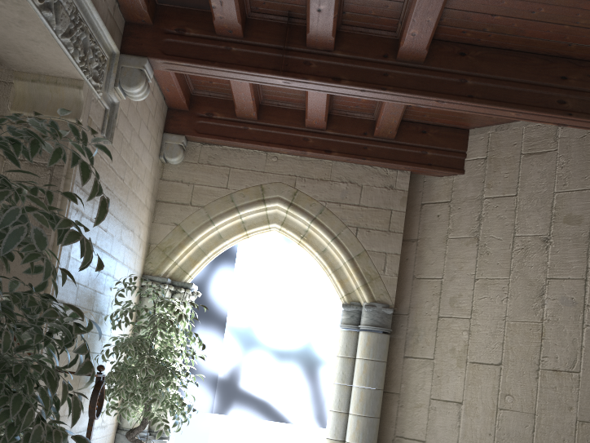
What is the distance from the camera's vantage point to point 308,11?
433cm

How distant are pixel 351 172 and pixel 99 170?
93.4 inches

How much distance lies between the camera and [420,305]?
6.09 m

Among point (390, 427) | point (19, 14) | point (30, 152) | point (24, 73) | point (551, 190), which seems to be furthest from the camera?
point (390, 427)

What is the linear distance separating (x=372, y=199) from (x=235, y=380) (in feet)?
9.06

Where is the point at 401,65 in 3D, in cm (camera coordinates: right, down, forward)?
(69, -100, 474)

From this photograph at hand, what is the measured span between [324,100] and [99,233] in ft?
6.50

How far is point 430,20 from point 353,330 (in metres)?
2.94

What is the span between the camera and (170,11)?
4822mm

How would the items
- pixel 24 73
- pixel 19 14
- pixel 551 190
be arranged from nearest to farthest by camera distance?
pixel 19 14 → pixel 24 73 → pixel 551 190

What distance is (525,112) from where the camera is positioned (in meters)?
4.68

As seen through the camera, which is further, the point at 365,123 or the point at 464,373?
the point at 365,123

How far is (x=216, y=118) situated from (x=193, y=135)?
24cm

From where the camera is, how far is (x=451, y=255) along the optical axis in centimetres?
599

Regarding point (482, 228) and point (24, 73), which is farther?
point (482, 228)

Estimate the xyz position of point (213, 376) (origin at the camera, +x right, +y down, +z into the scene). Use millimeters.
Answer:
(-886, 1672, 7733)

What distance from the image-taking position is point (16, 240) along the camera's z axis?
5.09 feet

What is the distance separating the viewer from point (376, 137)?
6187 millimetres

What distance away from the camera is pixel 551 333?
17.0 feet

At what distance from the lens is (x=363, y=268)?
6085 millimetres

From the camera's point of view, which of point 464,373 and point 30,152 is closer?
point 30,152

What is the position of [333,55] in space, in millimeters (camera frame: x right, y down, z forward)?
(252, -1061, 4755)

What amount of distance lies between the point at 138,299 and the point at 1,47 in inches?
104
